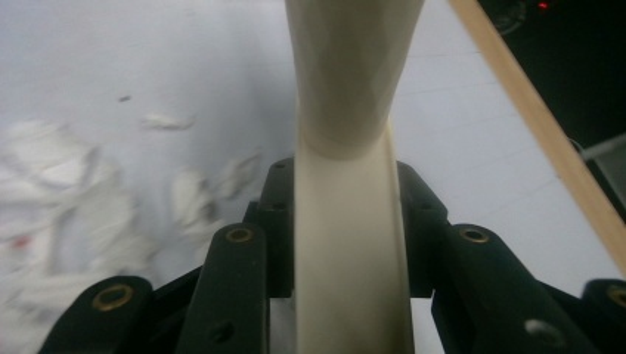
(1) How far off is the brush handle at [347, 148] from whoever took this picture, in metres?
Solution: The depth is 0.092 m.
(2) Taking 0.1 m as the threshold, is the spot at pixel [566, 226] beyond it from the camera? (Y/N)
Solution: Y
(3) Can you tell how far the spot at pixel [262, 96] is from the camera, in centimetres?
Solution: Looks like 16.0 cm.
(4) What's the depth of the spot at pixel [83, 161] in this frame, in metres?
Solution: The spot at pixel [83, 161] sits about 0.113 m away.
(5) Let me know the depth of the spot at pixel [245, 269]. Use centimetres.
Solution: The camera is 6.4 cm from the spot at pixel [245, 269].
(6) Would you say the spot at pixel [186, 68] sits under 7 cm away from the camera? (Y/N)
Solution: N
